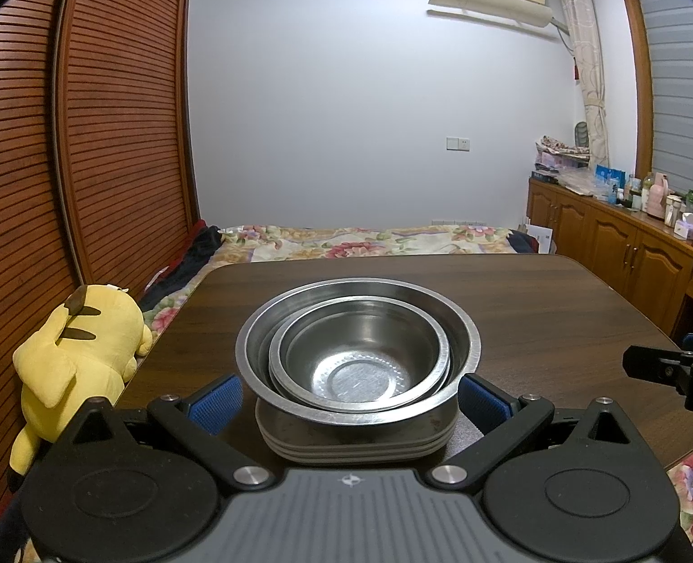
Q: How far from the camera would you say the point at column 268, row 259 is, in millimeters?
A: 1247
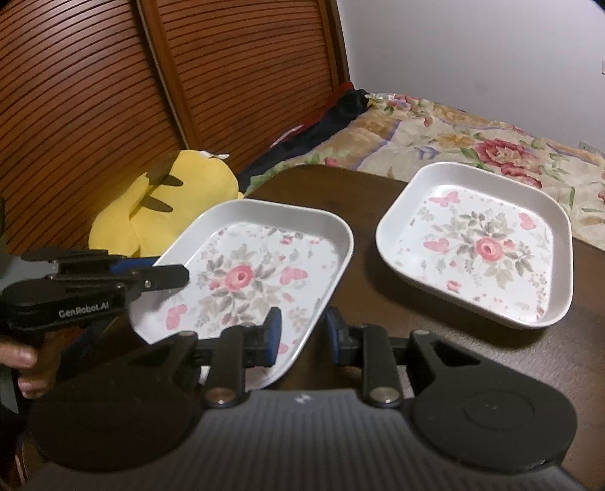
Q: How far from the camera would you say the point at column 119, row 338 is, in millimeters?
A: 177
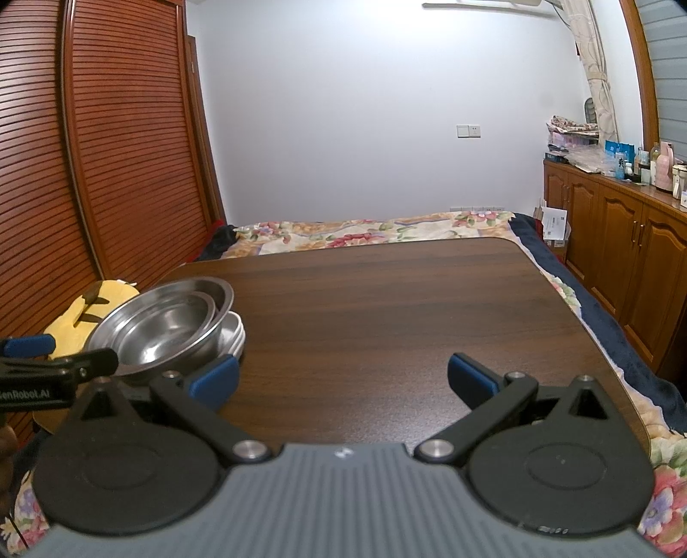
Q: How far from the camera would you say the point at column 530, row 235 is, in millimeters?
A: 1150
